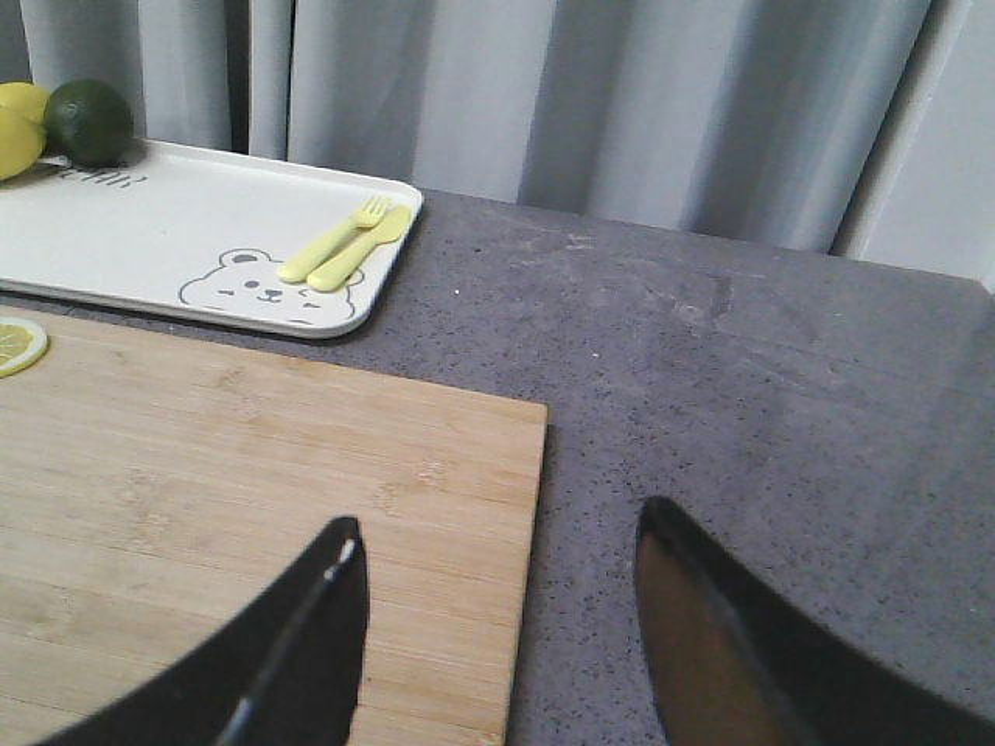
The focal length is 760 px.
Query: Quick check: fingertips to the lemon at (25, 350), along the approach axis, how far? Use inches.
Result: 11.1 in
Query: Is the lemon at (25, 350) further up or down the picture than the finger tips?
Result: up
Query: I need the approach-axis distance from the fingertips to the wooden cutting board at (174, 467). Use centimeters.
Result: 21.7 cm
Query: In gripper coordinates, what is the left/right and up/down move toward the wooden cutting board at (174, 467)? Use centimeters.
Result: 15.2 cm left / 10.3 cm down
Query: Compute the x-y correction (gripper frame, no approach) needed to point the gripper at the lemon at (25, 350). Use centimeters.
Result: 25.1 cm left / 7.0 cm down
